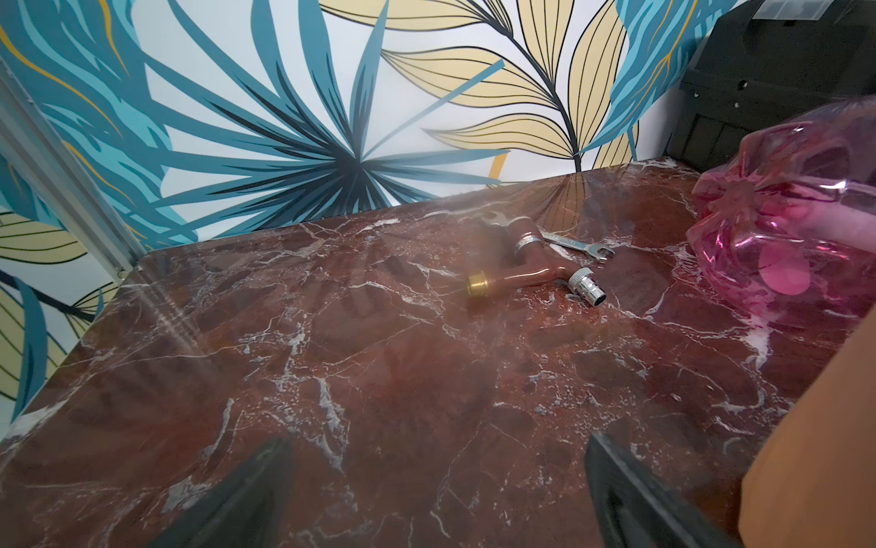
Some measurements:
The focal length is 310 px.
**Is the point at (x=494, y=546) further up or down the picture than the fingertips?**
down

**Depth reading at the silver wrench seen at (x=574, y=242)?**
approx. 0.34m

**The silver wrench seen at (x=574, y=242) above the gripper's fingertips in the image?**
yep

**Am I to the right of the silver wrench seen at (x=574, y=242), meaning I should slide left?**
nope

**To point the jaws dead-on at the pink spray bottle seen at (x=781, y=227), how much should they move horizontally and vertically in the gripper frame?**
right 0.23m, then up 0.02m

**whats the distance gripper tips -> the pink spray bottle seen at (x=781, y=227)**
approx. 0.26m

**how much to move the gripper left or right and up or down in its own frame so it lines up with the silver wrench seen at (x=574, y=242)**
right 0.15m, then down 0.04m

